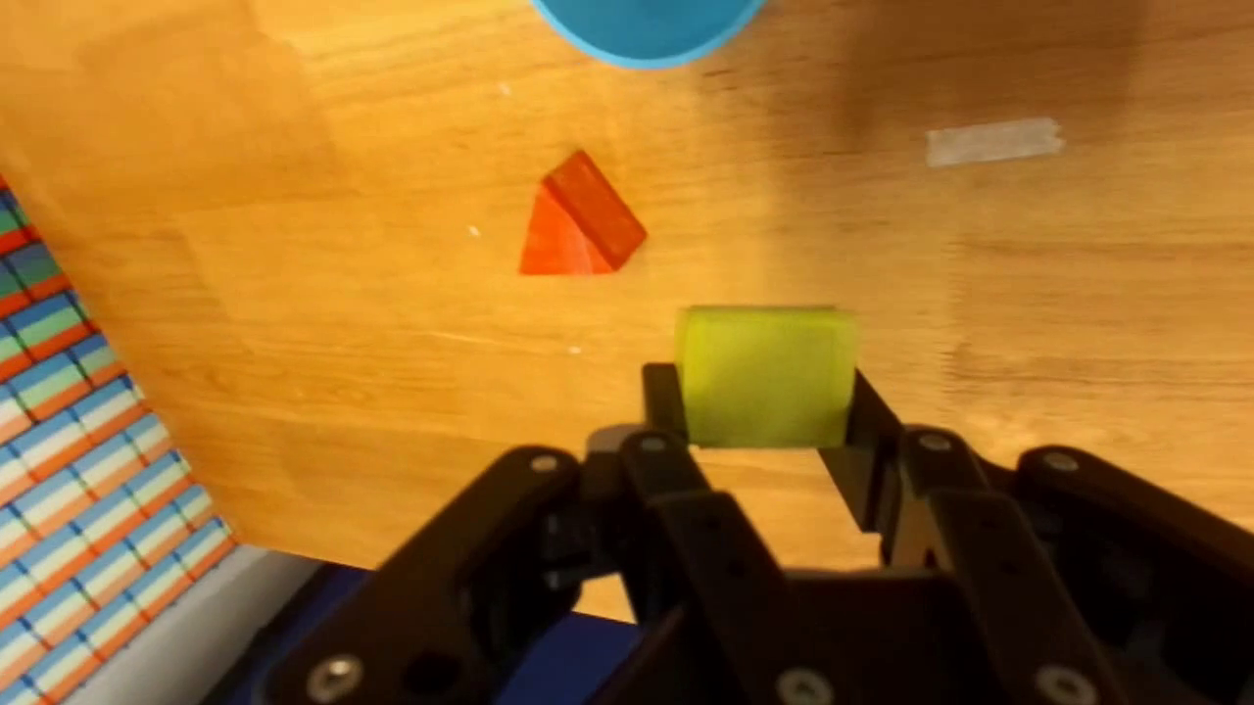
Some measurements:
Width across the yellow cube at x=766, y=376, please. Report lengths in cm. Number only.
3.6
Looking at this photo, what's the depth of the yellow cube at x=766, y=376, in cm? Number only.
14.8
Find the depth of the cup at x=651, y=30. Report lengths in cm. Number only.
22.7
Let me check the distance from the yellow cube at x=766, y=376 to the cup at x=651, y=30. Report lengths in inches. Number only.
5.3
